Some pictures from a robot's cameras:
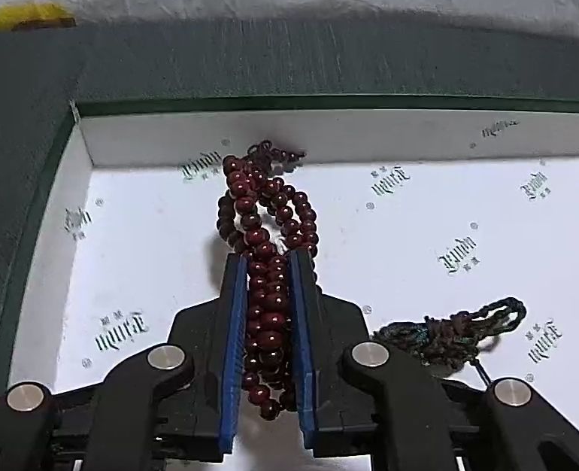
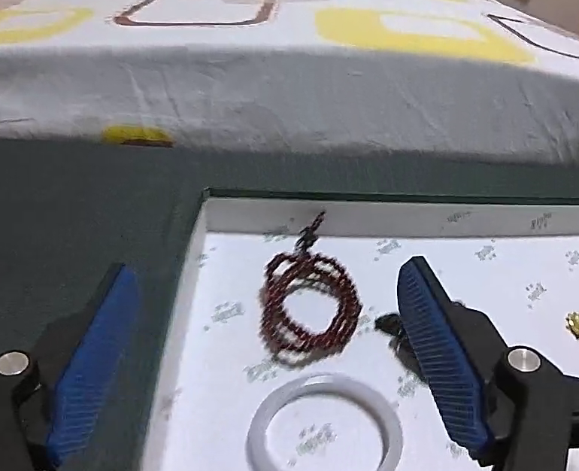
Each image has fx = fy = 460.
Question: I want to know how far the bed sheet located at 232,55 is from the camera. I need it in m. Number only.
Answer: 0.441

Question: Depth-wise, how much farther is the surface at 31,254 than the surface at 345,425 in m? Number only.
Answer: 0.083

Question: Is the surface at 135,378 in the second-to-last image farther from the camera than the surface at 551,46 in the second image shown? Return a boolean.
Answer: false

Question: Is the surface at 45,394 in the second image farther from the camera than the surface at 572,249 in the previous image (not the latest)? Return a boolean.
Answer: false

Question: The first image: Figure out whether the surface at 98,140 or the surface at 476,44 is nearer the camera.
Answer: surface at 98,140

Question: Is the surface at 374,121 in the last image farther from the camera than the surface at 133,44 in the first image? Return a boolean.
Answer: true

